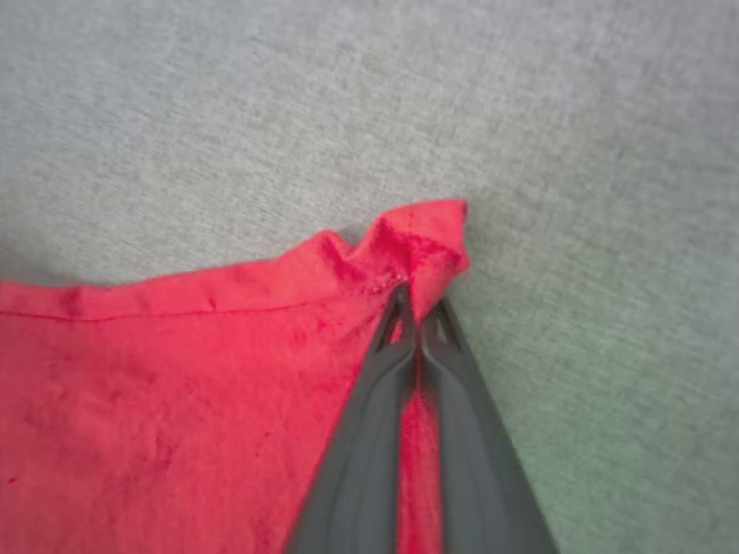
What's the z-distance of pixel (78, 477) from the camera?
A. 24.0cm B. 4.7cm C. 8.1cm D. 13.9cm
D
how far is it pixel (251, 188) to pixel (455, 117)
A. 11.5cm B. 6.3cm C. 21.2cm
B
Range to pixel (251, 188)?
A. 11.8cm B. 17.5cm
A
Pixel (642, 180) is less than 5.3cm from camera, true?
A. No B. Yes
A
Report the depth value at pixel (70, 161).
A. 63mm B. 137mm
B
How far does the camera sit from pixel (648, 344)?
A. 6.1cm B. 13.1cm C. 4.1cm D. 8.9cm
D
